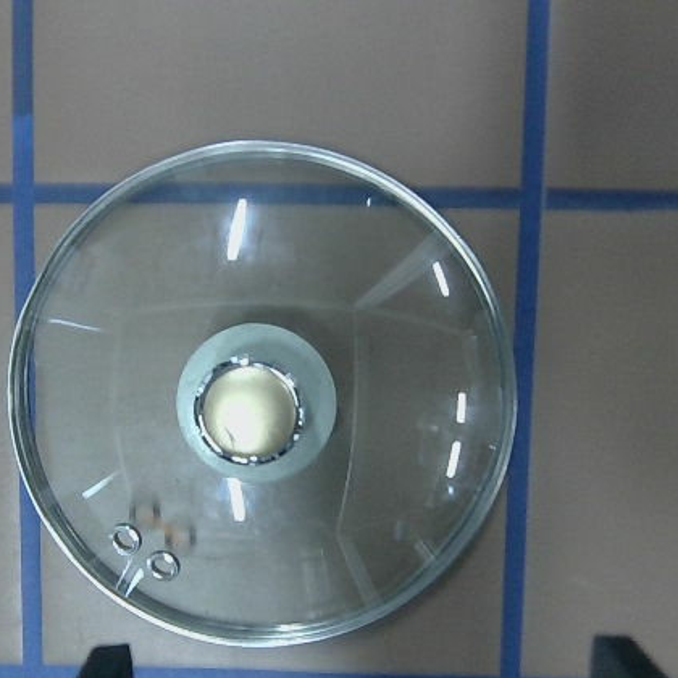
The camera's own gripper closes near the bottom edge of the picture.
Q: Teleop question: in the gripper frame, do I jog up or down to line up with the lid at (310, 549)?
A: down
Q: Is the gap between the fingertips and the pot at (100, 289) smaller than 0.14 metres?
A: no
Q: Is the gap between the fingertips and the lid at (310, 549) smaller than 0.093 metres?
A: no
